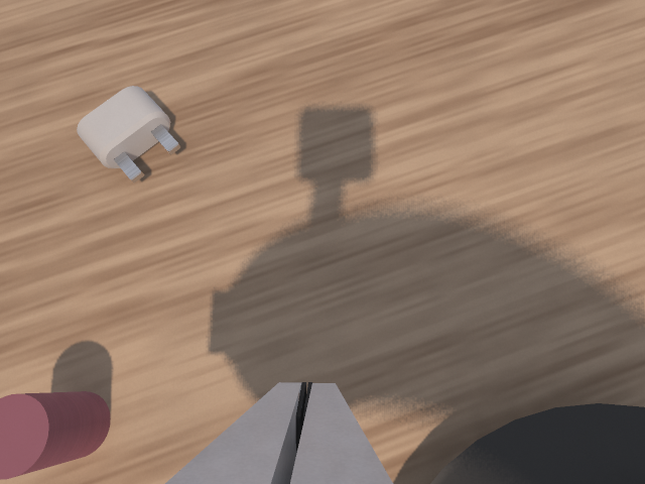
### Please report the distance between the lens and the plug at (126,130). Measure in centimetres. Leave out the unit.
20.3

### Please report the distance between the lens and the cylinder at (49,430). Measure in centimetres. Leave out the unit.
14.4

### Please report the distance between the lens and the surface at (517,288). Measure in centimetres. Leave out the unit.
19.1

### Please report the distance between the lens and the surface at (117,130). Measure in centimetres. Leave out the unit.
20.3

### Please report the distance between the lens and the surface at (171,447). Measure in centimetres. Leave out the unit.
17.7

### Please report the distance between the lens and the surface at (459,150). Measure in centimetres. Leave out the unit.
21.3

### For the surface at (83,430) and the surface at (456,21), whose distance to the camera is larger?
surface at (456,21)

